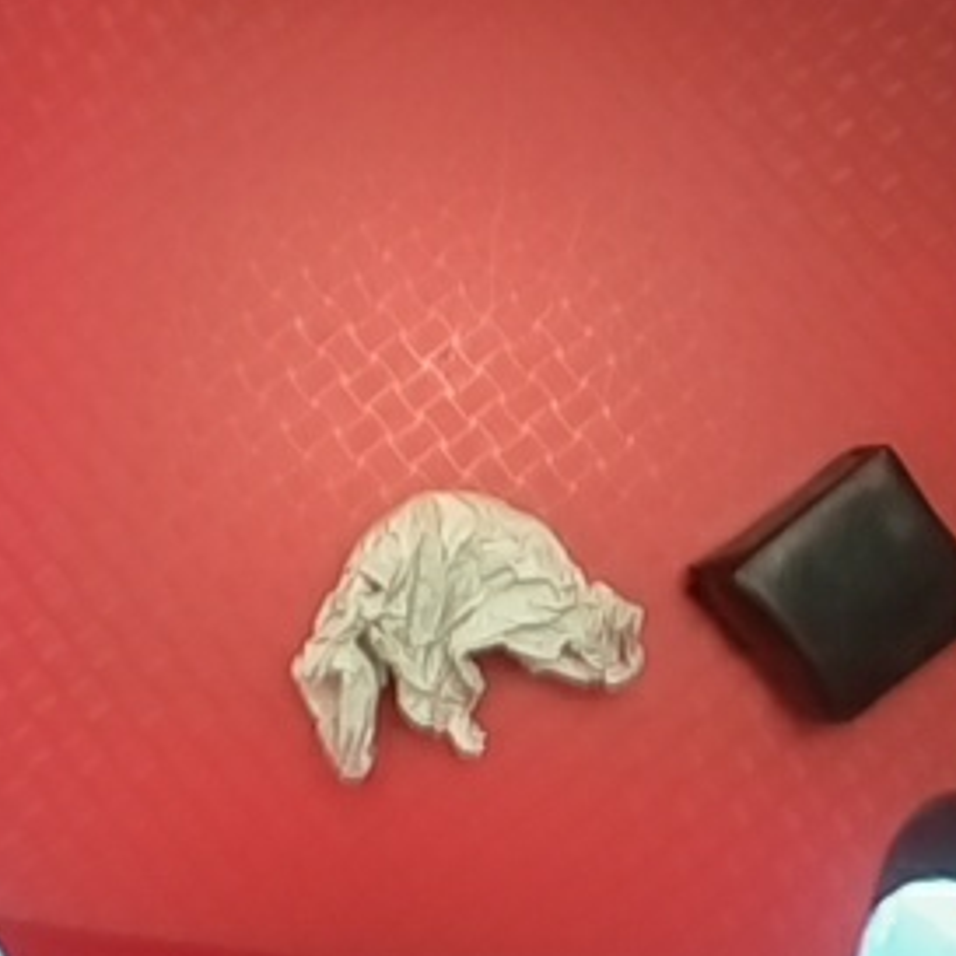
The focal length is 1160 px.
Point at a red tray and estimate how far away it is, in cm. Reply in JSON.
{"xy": [379, 57], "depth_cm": 30.4}
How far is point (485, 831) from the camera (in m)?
0.28
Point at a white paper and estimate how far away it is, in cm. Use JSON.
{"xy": [456, 625], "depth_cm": 27.7}
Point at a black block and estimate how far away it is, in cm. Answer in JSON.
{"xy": [845, 579], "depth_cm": 26.3}
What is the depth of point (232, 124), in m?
0.30
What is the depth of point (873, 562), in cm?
26.4
